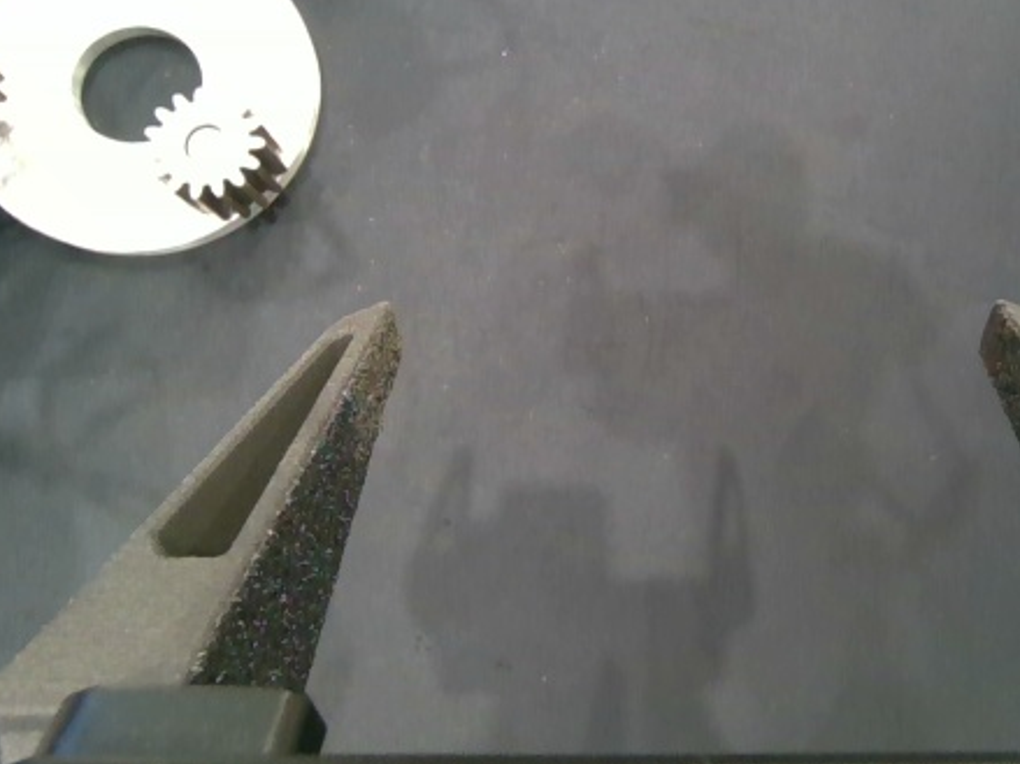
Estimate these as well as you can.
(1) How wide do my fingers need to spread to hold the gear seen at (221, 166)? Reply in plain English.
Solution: About 5.0 centimetres, judging by the image.
